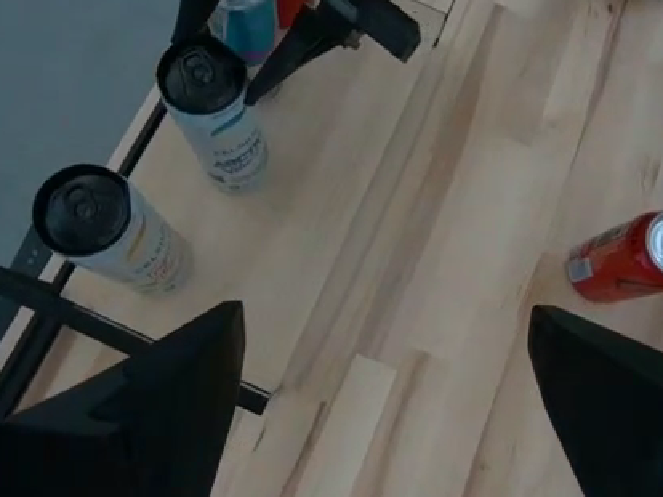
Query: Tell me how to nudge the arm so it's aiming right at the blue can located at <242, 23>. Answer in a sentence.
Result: Correction is 92mm left and 77mm up.
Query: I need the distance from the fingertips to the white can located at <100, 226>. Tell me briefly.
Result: Estimated at 235mm.
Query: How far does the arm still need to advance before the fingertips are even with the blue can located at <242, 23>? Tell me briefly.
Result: 309mm forward.
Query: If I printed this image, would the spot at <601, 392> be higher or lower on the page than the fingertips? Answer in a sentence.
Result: The spot at <601, 392> is lower in the image.
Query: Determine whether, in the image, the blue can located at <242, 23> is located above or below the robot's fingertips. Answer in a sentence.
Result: The blue can located at <242, 23> appears above the robot's fingertips in the image.
